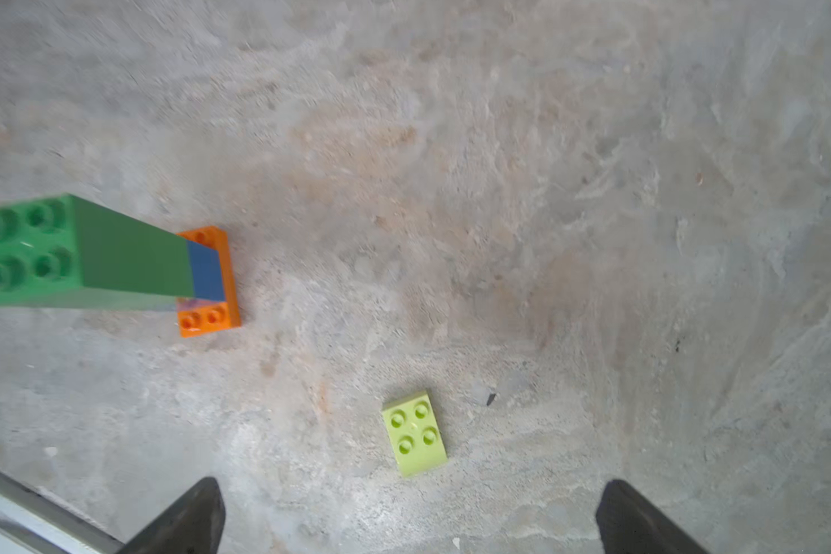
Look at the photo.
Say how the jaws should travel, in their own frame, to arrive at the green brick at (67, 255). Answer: Left: 121 mm / up: 35 mm / forward: 57 mm
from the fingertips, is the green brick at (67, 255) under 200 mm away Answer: Yes
